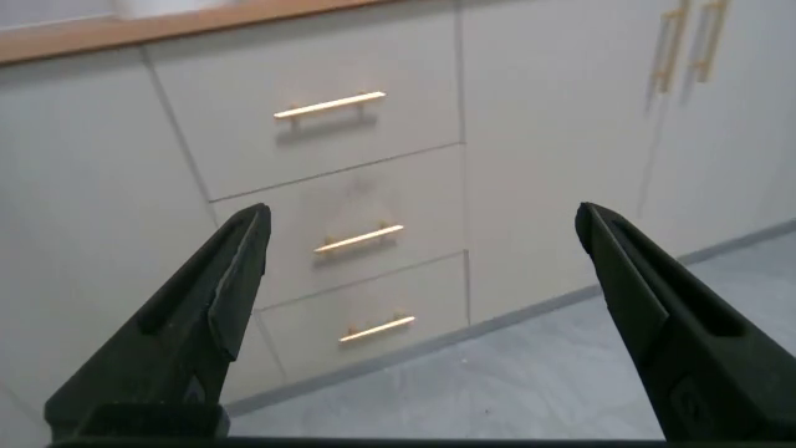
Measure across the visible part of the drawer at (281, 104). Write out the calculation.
Real size ≈ 40.1 cm
Edge pixels: (178, 122), (455, 76)
Apparent size = √((455 − 178)² + (122 − 76)²) = 281 px
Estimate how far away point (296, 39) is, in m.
0.525
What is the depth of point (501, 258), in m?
0.870
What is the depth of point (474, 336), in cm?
97.4
